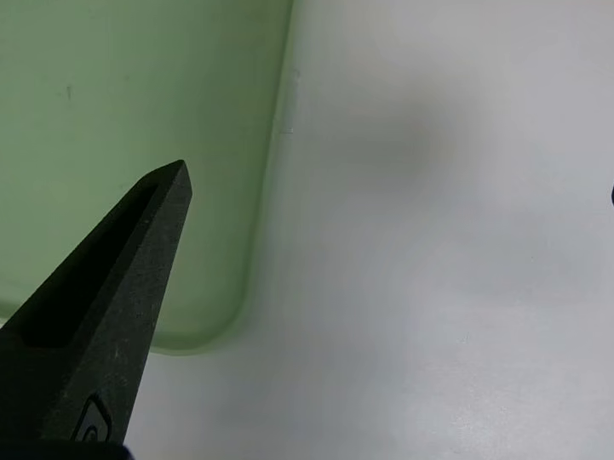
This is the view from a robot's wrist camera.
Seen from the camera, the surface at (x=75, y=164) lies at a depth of 27.9 centimeters.
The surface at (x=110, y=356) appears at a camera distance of 8.4 centimeters.
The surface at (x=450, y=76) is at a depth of 25.7 centimeters.
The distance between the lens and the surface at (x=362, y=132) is 26.3 centimeters.
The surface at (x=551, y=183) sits 25.1 centimeters from the camera.
